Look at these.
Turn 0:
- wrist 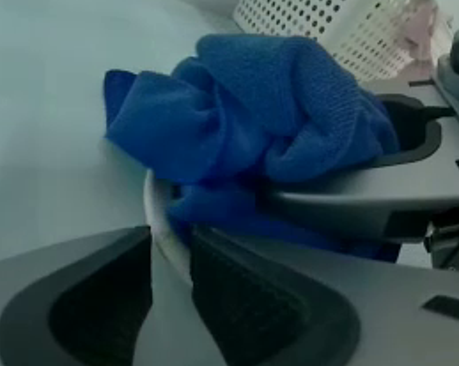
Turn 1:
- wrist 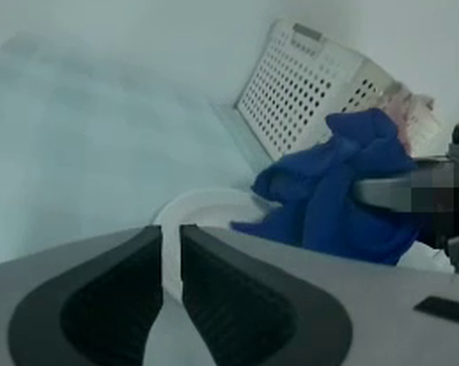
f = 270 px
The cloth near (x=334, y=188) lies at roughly 0.26 meters from the camera.
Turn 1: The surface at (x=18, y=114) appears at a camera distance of 0.23 meters.
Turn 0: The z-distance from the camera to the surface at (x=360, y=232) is 0.12 meters.
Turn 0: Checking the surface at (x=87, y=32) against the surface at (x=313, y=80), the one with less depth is the surface at (x=313, y=80).
